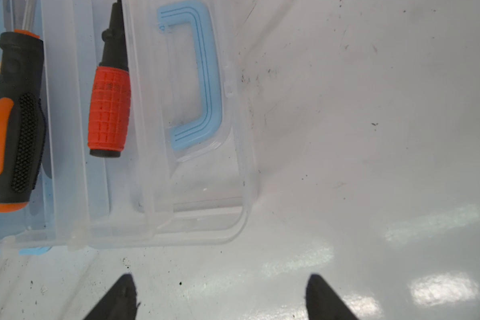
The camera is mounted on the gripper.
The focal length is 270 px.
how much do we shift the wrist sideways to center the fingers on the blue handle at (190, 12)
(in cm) That's 2.4 cm left.
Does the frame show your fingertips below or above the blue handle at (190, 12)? In the frame, the fingertips are below the blue handle at (190, 12).
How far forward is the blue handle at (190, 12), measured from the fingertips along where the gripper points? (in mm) The blue handle at (190, 12) is 221 mm ahead.
